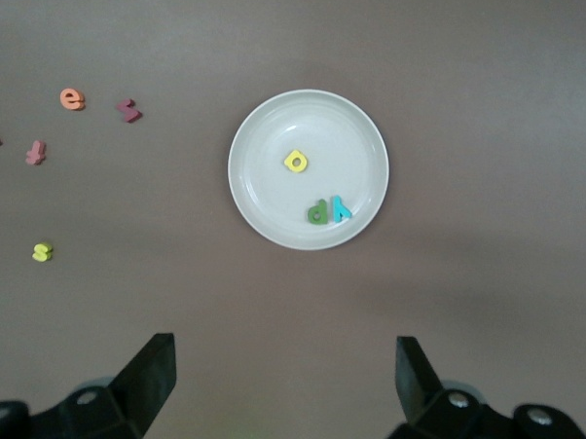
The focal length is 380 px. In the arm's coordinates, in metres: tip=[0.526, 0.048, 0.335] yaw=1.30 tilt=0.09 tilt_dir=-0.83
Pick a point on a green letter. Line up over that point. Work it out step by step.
Green letter: at (319, 212)
Going straight down, the gripper lands at: (314, 204)
Error right in the image ≈ 0.006 m
Error up in the image ≈ -0.011 m
Image right, in the arm's axes = (cos(yaw), sin(yaw)) = (cos(1.30), sin(1.30)) = (0.267, 0.964)
Image up, in the arm's axes = (-sin(yaw), cos(yaw)) = (-0.964, 0.267)
Move = error right · image right + error up · image up = 0.006 · (0.267, 0.964) + (-0.011) · (-0.964, 0.267) = (0.012, 0.003) m
Goal = tip + move = (0.526, 0.048) + (0.012, 0.003) = (0.538, 0.051) m
Length of the move = √(0.012² + 0.003²) = 0.012 m
Lined up before the move (within 0.02 m)? 0.012 < 0.02, so yes
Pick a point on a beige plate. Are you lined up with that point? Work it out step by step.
Beige plate: at (255, 190)
Going straight down, the gripper lands at: (314, 204)
Error right in the image ≈ -0.077 m
Error up in the image ≈ 0.019 m
Image right, in the arm's axes = (cos(yaw), sin(yaw)) = (cos(1.30), sin(1.30)) = (0.267, 0.964)
Image up, in the arm's axes = (-sin(yaw), cos(yaw)) = (-0.964, 0.267)
Move = error right · image right + error up · image up = -0.077 · (0.267, 0.964) + 0.019 · (-0.964, 0.267) = (-0.039, -0.069) m
Goal = tip + move = (0.526, 0.048) + (-0.039, -0.069) = (0.487, -0.021) m
Length of the move = √((-0.039)² + (-0.069)²) = 0.079 m
Lined up (within 0.02 m)? 0.079 ≥ 0.02, so no
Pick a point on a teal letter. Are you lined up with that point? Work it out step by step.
Teal letter: at (339, 208)
Going straight down, the gripper lands at: (314, 204)
Error right in the image ≈ 0.031 m
Error up in the image ≈ -0.005 m
Image right, in the arm's axes = (cos(yaw), sin(yaw)) = (cos(1.30), sin(1.30)) = (0.267, 0.964)
Image up, in the arm's axes = (-sin(yaw), cos(yaw)) = (-0.964, 0.267)
Move = error right · image right + error up · image up = 0.031 · (0.267, 0.964) + (-0.005) · (-0.964, 0.267) = (0.013, 0.029) m
Goal = tip + move = (0.526, 0.048) + (0.013, 0.029) = (0.539, 0.077) m
Length of the move = √(0.013² + 0.029²) = 0.032 m
Lined up (within 0.02 m)? 0.032 ≥ 0.02, so no
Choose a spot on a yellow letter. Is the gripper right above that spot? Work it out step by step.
Yellow letter: at (297, 162)
Going straight down, the gripper lands at: (314, 204)
Error right in the image ≈ -0.022 m
Error up in the image ≈ 0.055 m
Image right, in the arm's axes = (cos(yaw), sin(yaw)) = (cos(1.30), sin(1.30)) = (0.267, 0.964)
Image up, in the arm's axes = (-sin(yaw), cos(yaw)) = (-0.964, 0.267)
Move = error right · image right + error up · image up = -0.022 · (0.267, 0.964) + 0.055 · (-0.964, 0.267) = (-0.059, -0.007) m
Goal = tip + move = (0.526, 0.048) + (-0.059, -0.007) = (0.467, 0.041) m
Length of the move = √((-0.059)² + (-0.007)²) = 0.059 m
Lined up (within 0.02 m)? 0.059 ≥ 0.02, so no
